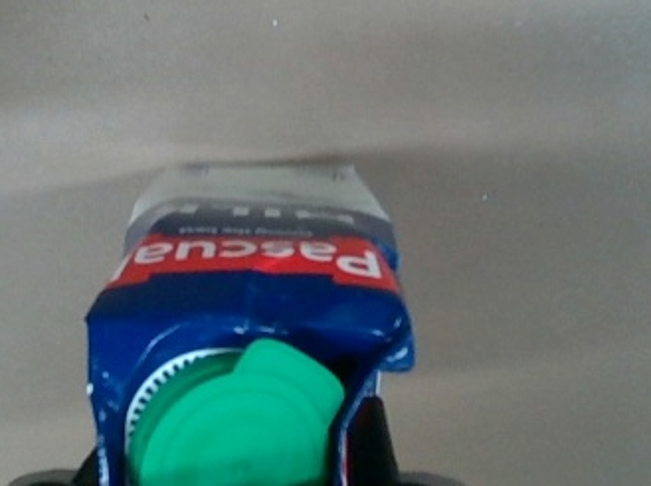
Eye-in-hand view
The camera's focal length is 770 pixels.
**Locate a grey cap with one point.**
There isn't a grey cap in this view.

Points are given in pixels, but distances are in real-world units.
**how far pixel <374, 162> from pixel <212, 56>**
approx. 3.0 inches

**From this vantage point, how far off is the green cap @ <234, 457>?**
approx. 4.5 inches

